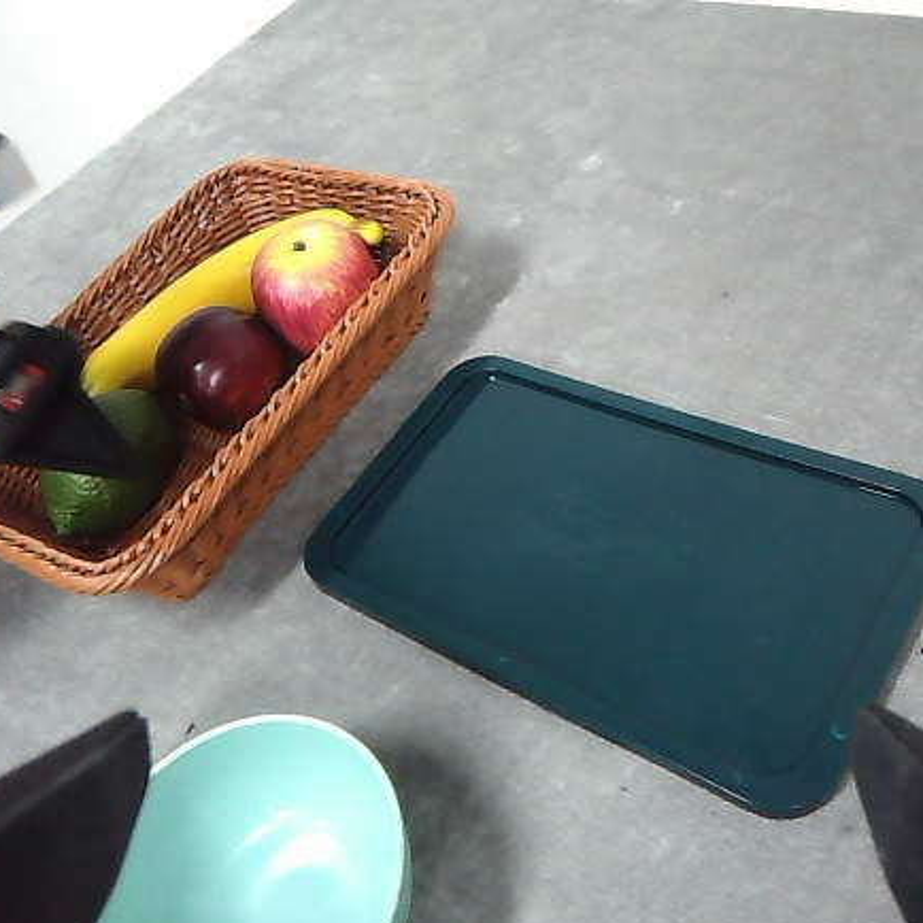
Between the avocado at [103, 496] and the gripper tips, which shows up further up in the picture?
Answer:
the avocado at [103, 496]
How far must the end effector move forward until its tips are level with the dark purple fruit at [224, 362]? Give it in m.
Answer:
0.380 m
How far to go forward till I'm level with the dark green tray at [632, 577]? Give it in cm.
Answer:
27.6 cm
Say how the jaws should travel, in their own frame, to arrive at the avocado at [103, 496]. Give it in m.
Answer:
0.195 m left, then 0.094 m down, then 0.340 m forward
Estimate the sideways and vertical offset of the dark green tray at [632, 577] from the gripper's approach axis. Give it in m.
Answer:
0.058 m right, then 0.109 m down
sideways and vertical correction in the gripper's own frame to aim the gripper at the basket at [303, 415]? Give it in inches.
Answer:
3.9 in left, then 2.4 in down
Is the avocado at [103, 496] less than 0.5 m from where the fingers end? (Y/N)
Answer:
Y
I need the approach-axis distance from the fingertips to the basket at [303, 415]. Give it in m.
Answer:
0.364 m
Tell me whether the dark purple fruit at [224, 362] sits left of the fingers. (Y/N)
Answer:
Y
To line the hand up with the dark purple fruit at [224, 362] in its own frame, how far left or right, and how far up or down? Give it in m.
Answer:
0.141 m left, then 0.036 m down
